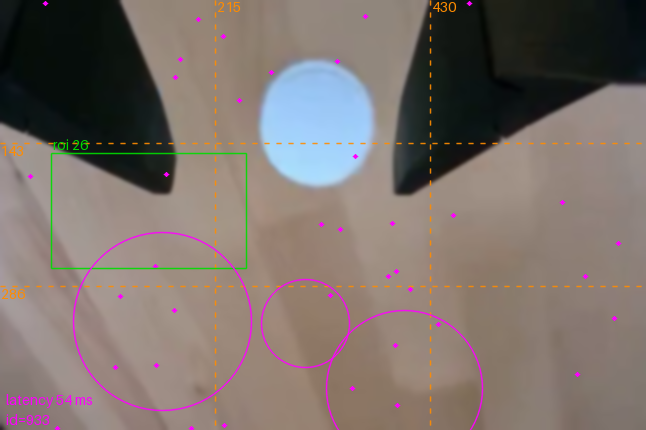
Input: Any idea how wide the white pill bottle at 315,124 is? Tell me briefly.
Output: Somewhere near 3.6 cm.
